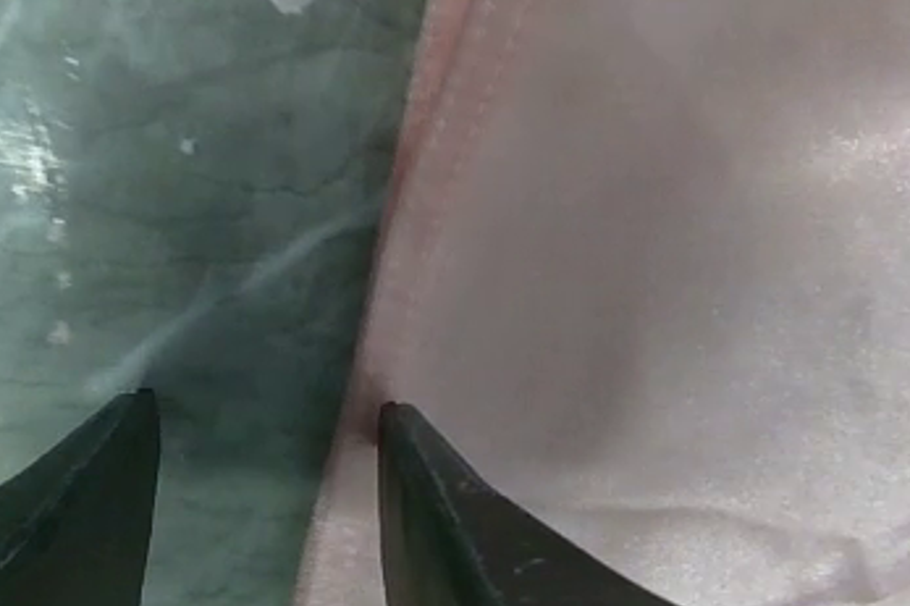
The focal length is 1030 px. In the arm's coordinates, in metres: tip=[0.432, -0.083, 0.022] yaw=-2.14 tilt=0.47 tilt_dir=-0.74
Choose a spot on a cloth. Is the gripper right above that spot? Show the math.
Cloth: pixel (761, 279)
Going straight down, the gripper lands at: (263, 391)
Gap right in the picture ≈ 0.073 m
Gap up in the picture ≈ 0.017 m
Picture right, in the arm's axes = (cos(yaw), sin(yaw)) = (cos(-2.14), sin(-2.14)) = (-0.539, -0.842)
Picture up, in the arm's axes = (-sin(yaw), cos(yaw)) = (0.842, -0.539)
Move = gap right × picture right + gap up × picture up = 0.073 × (-0.539, -0.842) + 0.017 × (0.842, -0.539) = (-0.025, -0.071) m
Target = tip + move = (0.432, -0.083) + (-0.025, -0.071) = (0.407, -0.154) m
Length of the move = √((-0.025)² + (-0.071)²) = 0.075 m
Lined up (within 0.02 m)? 0.075 ≥ 0.02, so no
